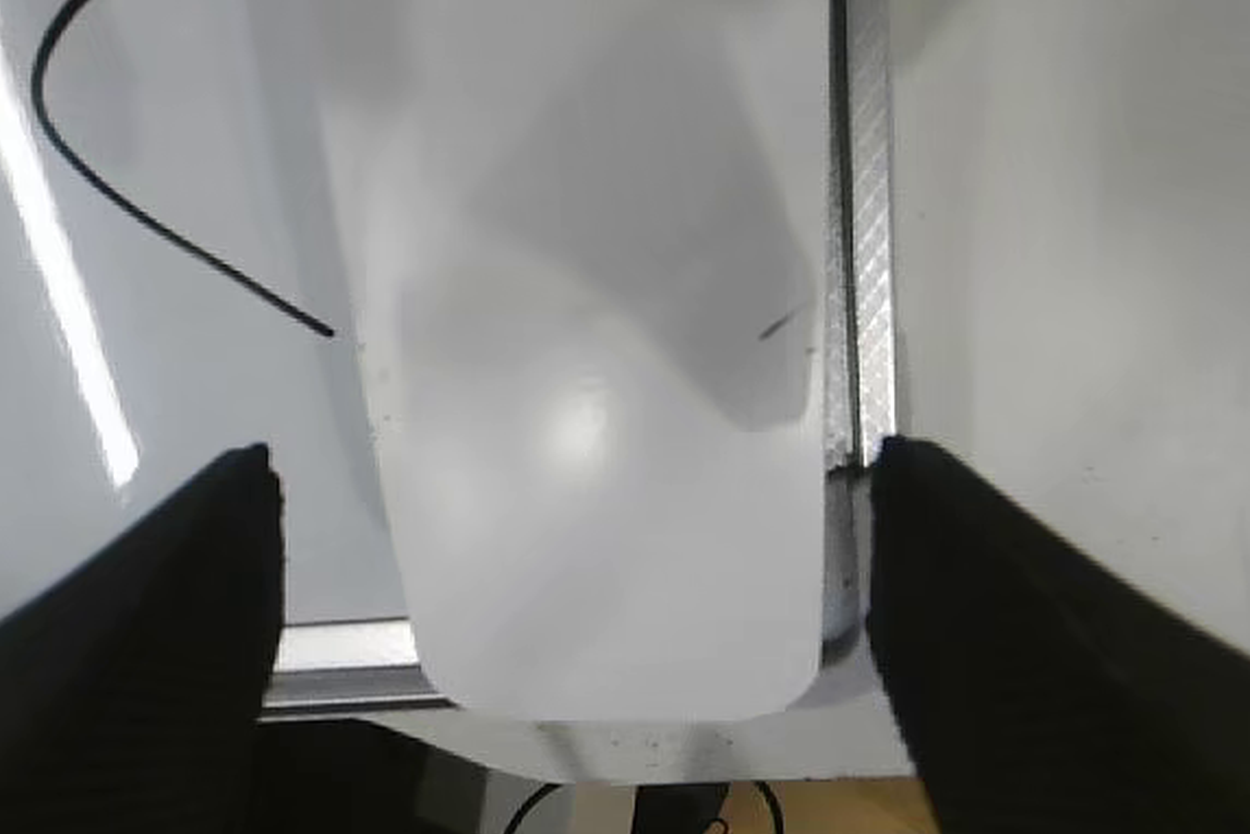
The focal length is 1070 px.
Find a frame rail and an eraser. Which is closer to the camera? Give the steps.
Frame rail: at (864, 241), depth ≈ 16.0 cm
Eraser: at (577, 241), depth ≈ 12.9 cm
Depths: 12.9 < 16.0
Closer: eraser
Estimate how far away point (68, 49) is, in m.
0.16
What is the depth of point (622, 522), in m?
0.15
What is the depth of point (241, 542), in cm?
10.6
